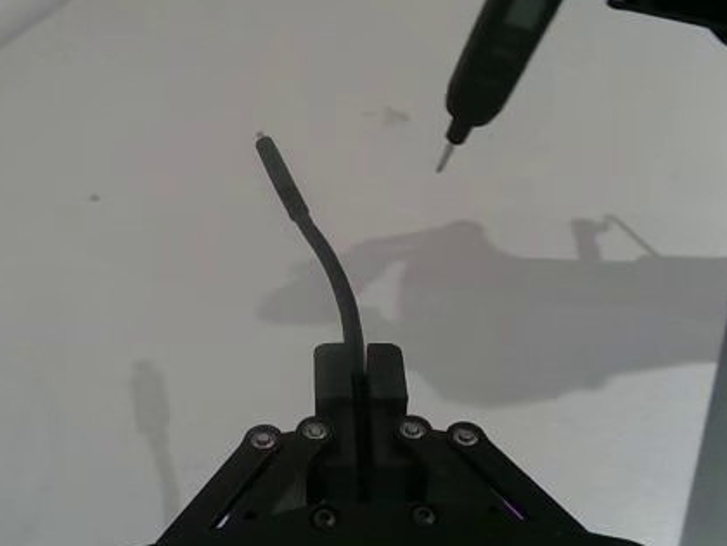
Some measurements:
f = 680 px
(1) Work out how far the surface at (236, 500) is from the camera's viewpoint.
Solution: Approximately 12.9 cm.
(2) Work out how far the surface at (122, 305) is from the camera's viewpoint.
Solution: Approximately 36.3 cm.
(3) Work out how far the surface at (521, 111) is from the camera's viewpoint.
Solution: Approximately 45.9 cm.
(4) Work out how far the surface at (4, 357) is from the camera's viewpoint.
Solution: Approximately 34.6 cm.
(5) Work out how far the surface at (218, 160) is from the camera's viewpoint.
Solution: Approximately 44.2 cm.
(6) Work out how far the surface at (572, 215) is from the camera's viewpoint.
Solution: Approximately 38.8 cm.
